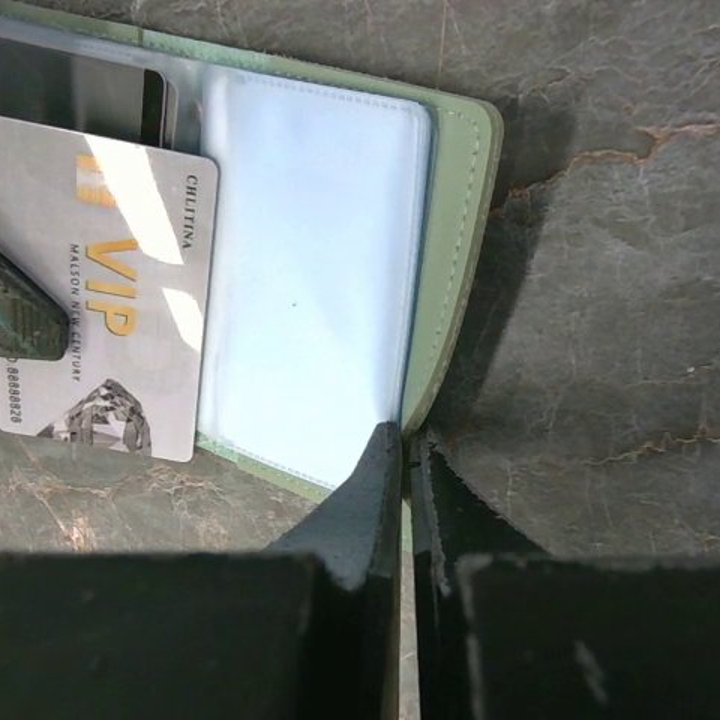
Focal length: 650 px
Q1. Give the along-axis distance from the fingertip plane to the white VIP card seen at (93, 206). Use centimetres. Reply in plain English.
A1. Around 4.3 cm forward.

Q2. For the next grasp on the white VIP card, shift left or shift right? Reply in plain English.
A2. Left, as far as I can tell.

